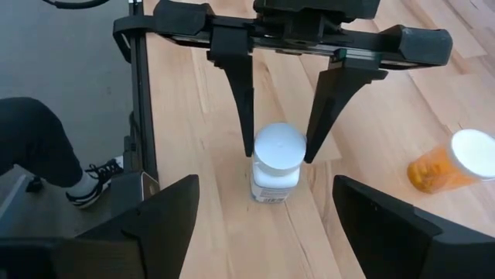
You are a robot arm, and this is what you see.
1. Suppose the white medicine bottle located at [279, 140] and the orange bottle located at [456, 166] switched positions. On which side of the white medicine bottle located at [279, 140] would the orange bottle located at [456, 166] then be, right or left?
left
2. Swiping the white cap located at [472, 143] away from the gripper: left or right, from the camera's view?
right
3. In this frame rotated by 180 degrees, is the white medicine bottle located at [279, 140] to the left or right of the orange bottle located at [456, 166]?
right
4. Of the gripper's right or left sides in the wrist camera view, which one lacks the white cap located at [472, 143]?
left
